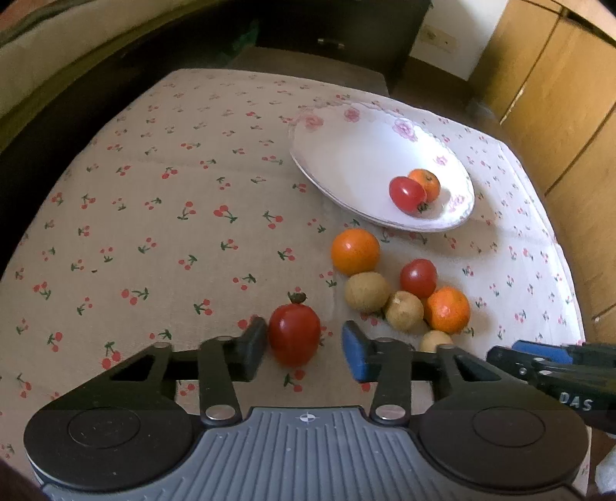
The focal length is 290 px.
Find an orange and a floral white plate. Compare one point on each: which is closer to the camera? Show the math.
Orange: pixel (356, 249), depth ≈ 18.6 cm
Floral white plate: pixel (349, 148), depth ≈ 28.0 cm
Compare the depths: 18.6 < 28.0
Closer: orange
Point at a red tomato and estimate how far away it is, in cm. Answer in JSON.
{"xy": [418, 275], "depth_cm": 19.4}
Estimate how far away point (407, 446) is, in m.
0.05
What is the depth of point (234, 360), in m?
0.10
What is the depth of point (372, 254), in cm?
18.9
